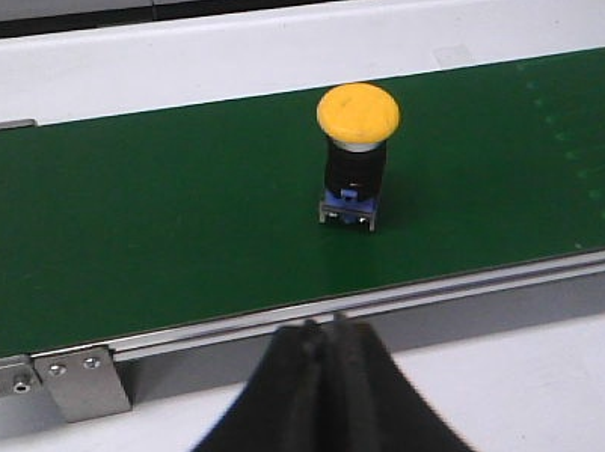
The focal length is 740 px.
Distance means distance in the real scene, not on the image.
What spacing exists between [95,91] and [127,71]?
0.03 metres

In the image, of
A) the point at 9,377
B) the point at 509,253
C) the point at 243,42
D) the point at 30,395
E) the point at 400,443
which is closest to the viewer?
the point at 400,443

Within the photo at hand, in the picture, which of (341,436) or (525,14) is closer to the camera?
(341,436)

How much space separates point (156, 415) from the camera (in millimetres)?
397

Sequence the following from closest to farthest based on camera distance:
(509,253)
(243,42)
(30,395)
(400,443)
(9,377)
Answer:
(400,443) → (9,377) → (509,253) → (30,395) → (243,42)

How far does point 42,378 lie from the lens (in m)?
0.35

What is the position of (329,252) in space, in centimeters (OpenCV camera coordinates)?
(1.4, 1.3, 37.4)

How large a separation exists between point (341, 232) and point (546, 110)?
154 millimetres

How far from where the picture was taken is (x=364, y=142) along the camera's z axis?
324mm

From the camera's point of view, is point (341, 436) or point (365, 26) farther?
point (365, 26)

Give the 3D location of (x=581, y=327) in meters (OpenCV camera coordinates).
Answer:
(0.161, 0.059, 0.426)

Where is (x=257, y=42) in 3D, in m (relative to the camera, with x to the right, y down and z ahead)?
(-0.036, -0.144, 0.580)

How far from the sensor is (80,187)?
402 millimetres

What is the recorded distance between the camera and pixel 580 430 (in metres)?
0.39

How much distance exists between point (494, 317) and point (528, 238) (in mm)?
71

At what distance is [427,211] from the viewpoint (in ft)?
1.28

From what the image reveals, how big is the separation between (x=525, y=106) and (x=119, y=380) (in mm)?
276

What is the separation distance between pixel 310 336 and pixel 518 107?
357 mm

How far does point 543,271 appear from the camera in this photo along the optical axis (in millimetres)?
376

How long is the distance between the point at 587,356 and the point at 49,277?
291 mm

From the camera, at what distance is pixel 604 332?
1.391 feet

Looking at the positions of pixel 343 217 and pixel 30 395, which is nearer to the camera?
pixel 343 217

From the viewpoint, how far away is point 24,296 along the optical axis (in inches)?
14.15
